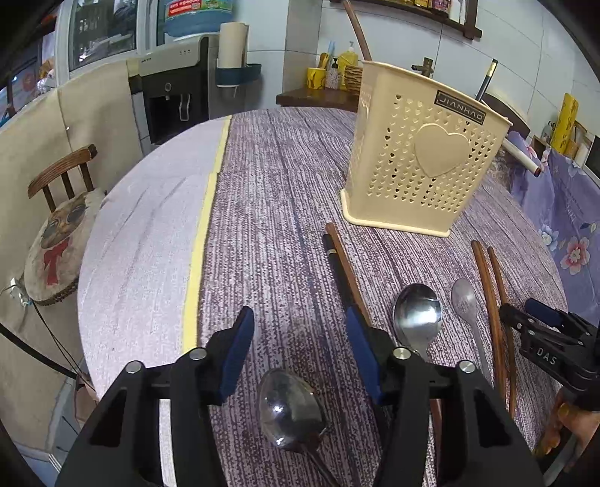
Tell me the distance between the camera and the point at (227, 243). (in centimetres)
19.3 cm.
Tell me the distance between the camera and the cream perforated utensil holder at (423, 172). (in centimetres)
17.4 cm.
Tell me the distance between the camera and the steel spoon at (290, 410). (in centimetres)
10.7 cm.
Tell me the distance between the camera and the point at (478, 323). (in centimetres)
15.7 cm.
